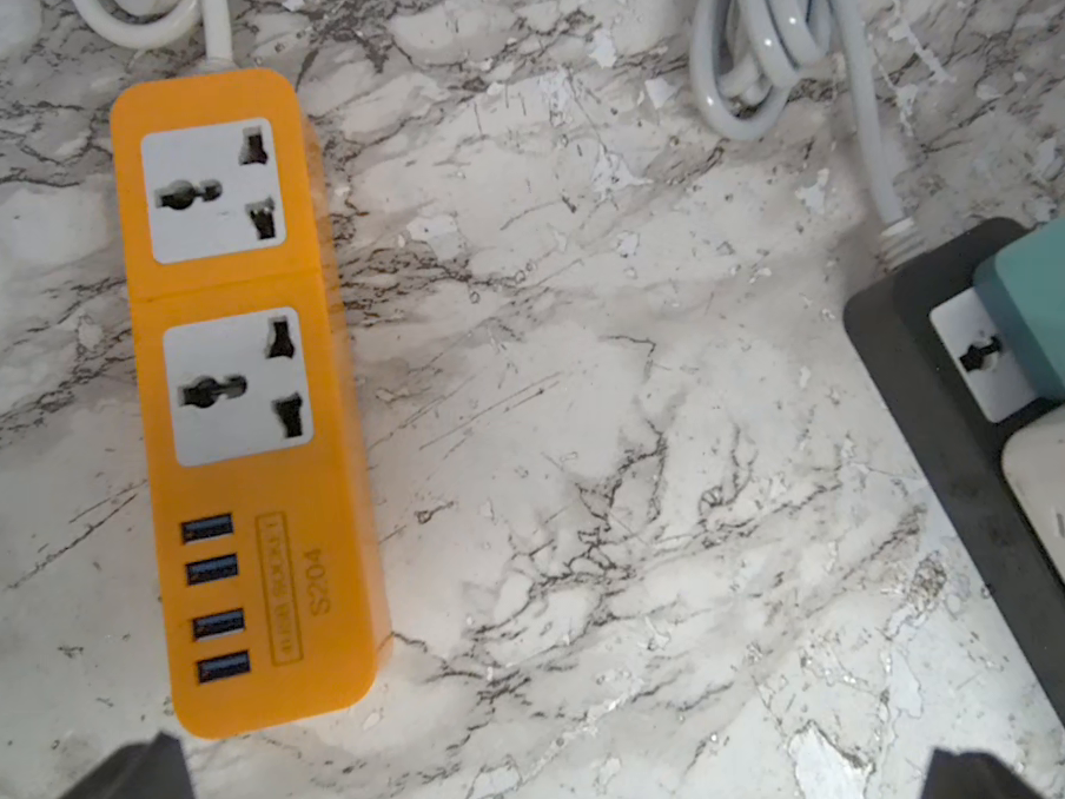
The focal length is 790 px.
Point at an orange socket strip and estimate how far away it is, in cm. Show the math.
Location: (269, 556)
Opposite edges: (214, 76), (287, 720)
Apparent size = sqrt((287 - 214)^2 + (720 - 76)^2) = 648 px
True size: about 15.7 cm
Depth = focal length * true size / apparent size = 790 * 15.7 / 648 = 19.1 cm
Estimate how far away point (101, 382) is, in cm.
23.3
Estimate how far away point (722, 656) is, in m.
0.232
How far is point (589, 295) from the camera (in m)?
0.250
